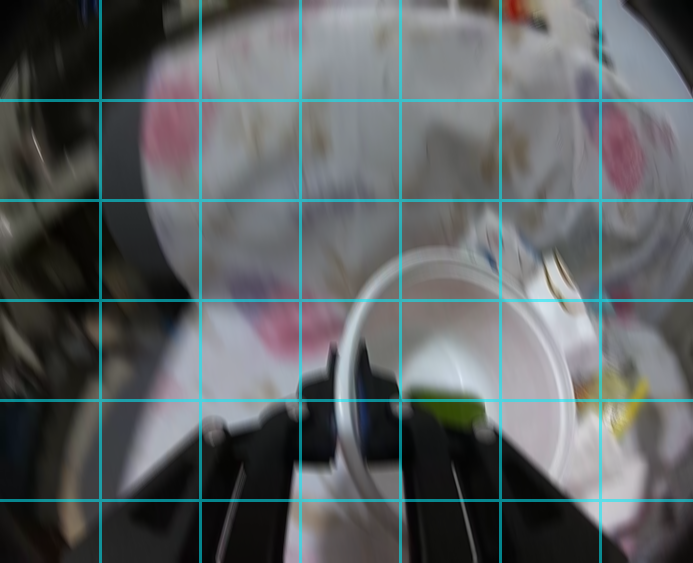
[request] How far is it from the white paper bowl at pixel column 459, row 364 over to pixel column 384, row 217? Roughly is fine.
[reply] 130 mm
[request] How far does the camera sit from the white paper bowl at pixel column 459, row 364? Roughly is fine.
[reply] 165 mm
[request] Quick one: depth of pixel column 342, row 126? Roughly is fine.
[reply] 179 mm
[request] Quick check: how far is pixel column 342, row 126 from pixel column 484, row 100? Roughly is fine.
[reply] 120 mm
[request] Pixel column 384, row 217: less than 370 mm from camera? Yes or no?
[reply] Yes
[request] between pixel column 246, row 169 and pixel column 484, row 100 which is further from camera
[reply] Pixel column 246, row 169
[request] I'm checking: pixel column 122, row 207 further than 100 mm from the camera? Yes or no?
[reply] Yes
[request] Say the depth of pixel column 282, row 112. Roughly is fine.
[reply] 180 mm
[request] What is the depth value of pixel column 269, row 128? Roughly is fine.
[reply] 188 mm
